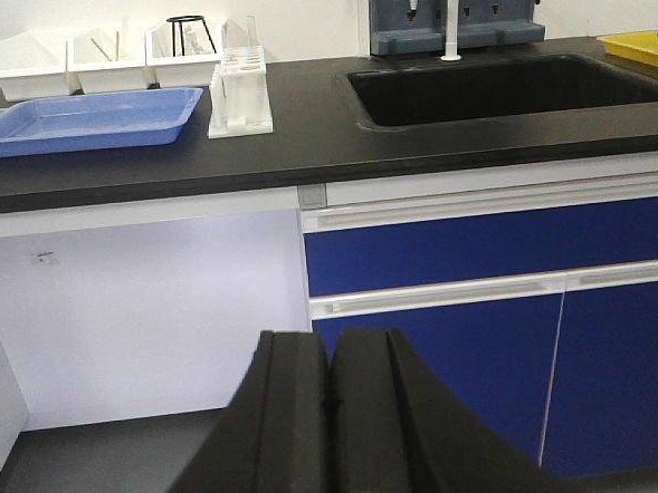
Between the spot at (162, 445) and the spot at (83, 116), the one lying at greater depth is the spot at (162, 445).
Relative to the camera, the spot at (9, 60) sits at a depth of 116 cm.
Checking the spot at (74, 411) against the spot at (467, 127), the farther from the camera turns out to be the spot at (74, 411).
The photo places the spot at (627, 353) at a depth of 92 cm.
